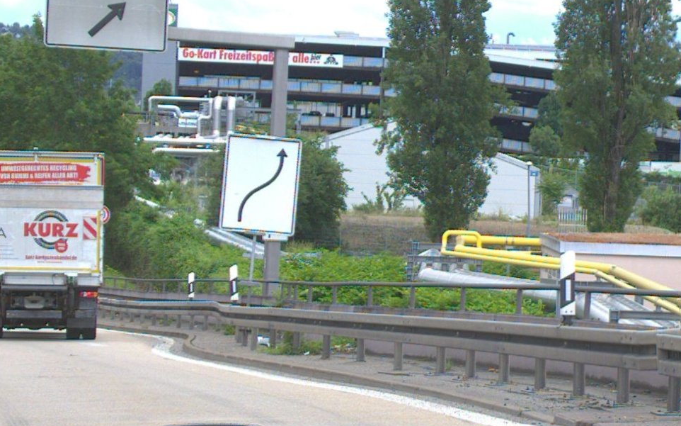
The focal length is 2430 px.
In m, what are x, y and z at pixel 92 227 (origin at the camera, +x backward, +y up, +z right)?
(-45.29, -0.28, -4.60)

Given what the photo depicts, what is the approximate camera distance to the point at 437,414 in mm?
20958

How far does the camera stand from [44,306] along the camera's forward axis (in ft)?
150

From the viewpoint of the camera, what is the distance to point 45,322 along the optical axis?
4700 cm

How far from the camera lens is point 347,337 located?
32859 mm

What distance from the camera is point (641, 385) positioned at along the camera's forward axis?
2029cm

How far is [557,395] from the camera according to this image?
887 inches

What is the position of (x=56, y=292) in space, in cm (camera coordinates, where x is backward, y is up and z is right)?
(-5172, -167, -603)

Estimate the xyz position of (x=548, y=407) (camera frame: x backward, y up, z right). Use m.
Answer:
(-21.01, -1.68, 1.81)

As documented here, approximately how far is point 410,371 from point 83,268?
60.9 ft

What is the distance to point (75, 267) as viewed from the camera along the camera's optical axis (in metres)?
45.3

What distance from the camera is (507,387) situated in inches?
942

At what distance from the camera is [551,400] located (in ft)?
72.5
